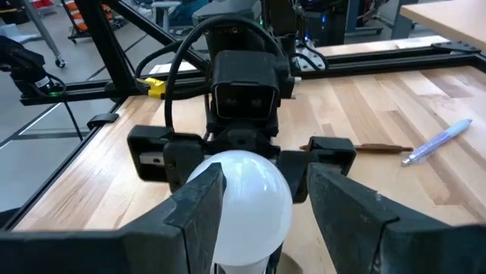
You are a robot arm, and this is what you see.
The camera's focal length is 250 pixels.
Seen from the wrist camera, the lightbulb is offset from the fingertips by 0.6 centimetres left.
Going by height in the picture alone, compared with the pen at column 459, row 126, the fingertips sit lower.
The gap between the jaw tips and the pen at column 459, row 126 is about 35.5 centimetres.
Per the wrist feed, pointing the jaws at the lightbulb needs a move down.
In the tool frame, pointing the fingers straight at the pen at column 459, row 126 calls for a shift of 27.7 centimetres right and 4.7 centimetres down.
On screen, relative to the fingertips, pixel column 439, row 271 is lower.
